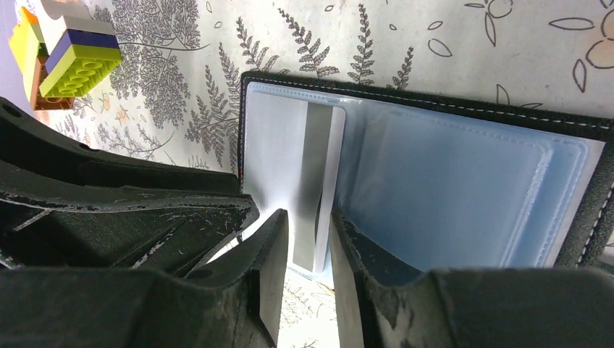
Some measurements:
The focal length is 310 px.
Prompt: Fingertips to the card holder at pixel column 474, row 185, what's the distance in cm? A rough figure will do. Reply in plain English.
Response: From the end effector fingertips to the card holder at pixel column 474, row 185 it is 7 centimetres.

